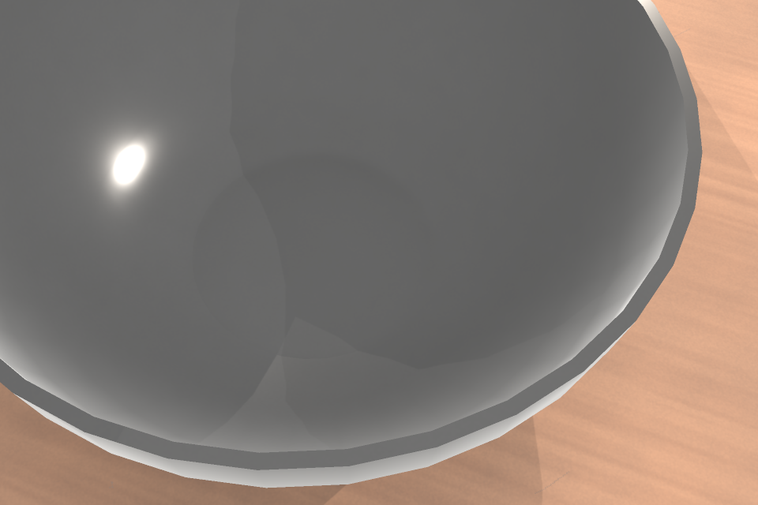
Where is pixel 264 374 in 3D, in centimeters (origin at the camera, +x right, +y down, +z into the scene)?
(-3.0, 3.2, 22.3)

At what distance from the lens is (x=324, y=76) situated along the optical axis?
0.268 m

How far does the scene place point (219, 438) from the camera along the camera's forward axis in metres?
0.193

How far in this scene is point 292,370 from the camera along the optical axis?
225 millimetres

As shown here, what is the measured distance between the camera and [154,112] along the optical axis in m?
0.254

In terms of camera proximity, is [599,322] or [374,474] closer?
[374,474]

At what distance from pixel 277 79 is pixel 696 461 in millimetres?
164

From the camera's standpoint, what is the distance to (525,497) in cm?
21.4

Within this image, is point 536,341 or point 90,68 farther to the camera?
point 90,68

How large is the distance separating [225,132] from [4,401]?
100 millimetres

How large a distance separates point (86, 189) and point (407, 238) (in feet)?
0.301

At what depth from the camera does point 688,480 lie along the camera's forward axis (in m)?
0.217

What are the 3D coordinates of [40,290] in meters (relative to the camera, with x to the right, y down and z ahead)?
(-0.083, 0.009, 0.208)

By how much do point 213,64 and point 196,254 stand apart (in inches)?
2.38

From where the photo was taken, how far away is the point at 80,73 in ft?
0.778

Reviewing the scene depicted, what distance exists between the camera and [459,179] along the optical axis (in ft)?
0.842

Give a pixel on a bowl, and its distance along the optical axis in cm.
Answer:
(328, 221), 25.2 cm

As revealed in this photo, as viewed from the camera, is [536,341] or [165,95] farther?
[165,95]
